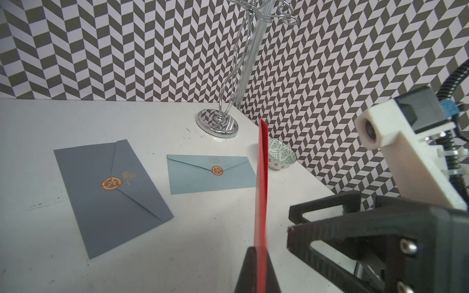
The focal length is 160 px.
the light blue envelope seen at (193, 177) maximum length (inches): 8.6
